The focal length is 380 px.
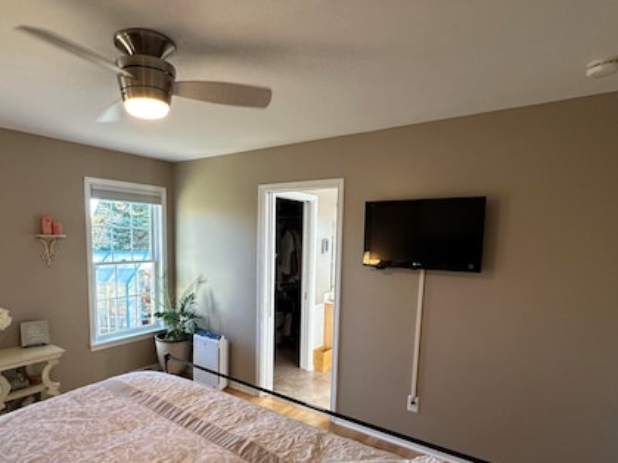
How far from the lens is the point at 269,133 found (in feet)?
10.1

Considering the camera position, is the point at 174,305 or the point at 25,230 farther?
the point at 174,305

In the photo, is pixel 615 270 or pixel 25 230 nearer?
pixel 615 270

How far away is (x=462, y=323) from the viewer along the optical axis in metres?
2.63

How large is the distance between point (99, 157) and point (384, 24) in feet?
9.45

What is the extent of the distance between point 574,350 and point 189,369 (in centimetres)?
316

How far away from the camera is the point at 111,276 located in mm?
3541

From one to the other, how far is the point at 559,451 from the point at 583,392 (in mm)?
394

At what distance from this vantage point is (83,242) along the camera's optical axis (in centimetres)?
326

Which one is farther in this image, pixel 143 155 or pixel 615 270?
pixel 143 155

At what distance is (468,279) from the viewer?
2.63m

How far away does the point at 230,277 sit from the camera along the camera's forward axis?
3.73 m

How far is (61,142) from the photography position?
10.3ft

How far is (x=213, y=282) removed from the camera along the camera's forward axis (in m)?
3.85

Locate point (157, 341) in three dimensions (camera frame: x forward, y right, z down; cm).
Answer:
(360, -157, 113)

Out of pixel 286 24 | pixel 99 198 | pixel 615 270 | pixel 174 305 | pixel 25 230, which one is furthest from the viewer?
pixel 174 305

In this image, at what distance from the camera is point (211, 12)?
146 cm

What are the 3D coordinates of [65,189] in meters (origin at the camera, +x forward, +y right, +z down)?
(3.13, -2.13, -0.36)

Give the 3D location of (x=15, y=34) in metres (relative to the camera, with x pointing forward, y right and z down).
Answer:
(1.51, -1.20, -0.79)

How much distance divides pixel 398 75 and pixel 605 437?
230cm

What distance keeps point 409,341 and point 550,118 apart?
161 centimetres

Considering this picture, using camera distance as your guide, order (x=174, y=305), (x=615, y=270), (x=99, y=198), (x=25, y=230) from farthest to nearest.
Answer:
(x=174, y=305)
(x=99, y=198)
(x=25, y=230)
(x=615, y=270)

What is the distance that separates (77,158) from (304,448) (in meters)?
3.11
